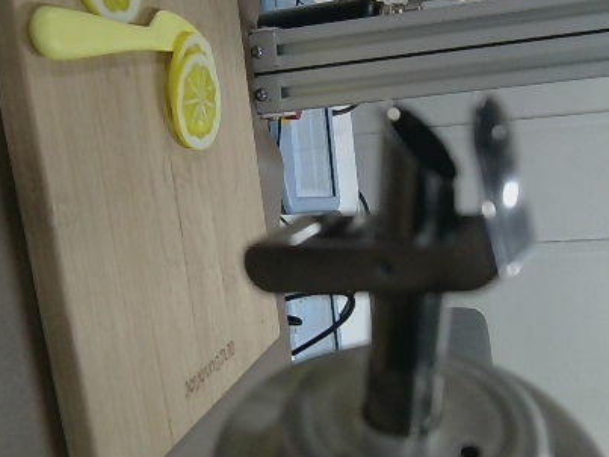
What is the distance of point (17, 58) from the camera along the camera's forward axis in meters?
0.29

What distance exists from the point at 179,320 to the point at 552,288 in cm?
217.4

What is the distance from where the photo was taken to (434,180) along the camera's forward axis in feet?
0.53

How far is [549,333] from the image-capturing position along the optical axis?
2397mm

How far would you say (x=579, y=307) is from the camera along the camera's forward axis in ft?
7.72

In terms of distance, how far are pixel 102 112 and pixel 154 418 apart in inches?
6.32

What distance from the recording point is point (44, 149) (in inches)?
11.80

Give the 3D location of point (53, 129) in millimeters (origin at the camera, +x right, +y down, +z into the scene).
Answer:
(-109, -43, 305)

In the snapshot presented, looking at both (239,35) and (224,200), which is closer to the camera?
(224,200)

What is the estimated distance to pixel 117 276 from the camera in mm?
344

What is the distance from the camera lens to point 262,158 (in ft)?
1.81

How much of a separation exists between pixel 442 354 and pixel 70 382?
0.655ft

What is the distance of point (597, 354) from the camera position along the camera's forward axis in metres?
2.36

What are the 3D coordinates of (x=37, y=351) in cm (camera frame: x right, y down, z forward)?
(-11.9, 5.5, 31.1)

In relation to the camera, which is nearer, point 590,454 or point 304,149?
point 590,454

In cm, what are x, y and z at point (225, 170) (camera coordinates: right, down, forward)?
(-5.3, -3.9, 46.8)

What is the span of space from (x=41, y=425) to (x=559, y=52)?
39.6cm

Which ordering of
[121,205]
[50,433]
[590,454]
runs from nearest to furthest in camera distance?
[590,454], [50,433], [121,205]

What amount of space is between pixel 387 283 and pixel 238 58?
14.02 inches

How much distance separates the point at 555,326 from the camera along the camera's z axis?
2.39 meters

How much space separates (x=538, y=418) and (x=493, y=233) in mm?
57

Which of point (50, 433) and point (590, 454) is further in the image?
point (50, 433)

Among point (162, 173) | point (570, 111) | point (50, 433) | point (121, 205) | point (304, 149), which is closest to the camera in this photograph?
point (50, 433)
